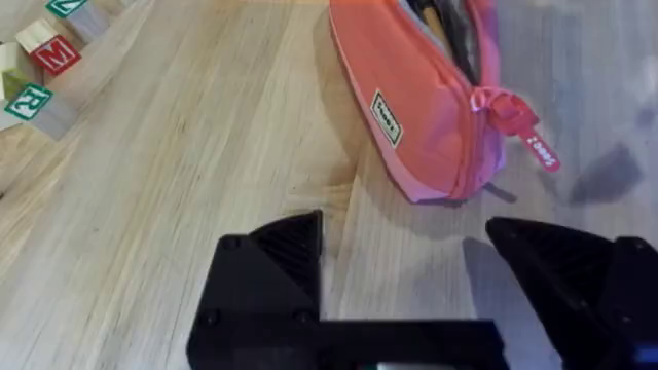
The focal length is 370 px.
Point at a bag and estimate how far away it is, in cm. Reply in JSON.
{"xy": [442, 118], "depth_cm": 19.8}
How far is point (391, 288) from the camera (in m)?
0.246
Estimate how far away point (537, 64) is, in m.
0.301
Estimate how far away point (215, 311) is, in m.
0.113
